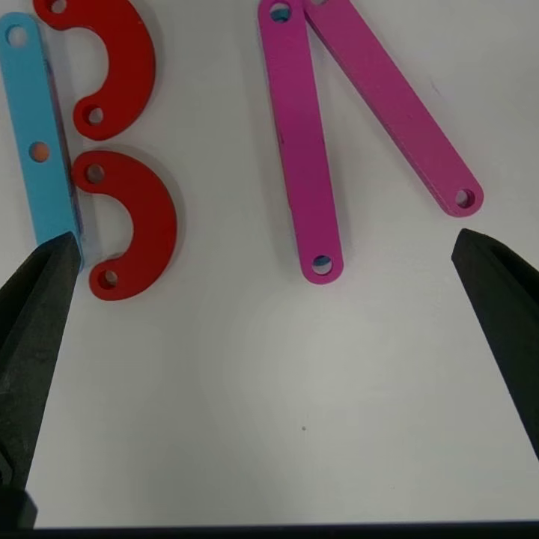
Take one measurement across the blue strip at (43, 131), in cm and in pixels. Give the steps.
Physical span ≈ 2.2 cm
Opposite edges: (15, 137), (62, 127)
Apparent span = √((62 − 15)² + (137 − 127)²) = 48 px
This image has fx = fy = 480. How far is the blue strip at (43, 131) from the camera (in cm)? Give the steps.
Distance = focal length × physical span / apparent span = 480 × 2.2 / 48 = 22.0 cm
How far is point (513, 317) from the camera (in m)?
0.096
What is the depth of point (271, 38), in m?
0.213
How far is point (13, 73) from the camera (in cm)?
21.3
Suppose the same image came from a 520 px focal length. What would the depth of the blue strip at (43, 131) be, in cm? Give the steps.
Distance = focal length × physical span / apparent span = 520 × 2.2 / 48 = 23.8 cm
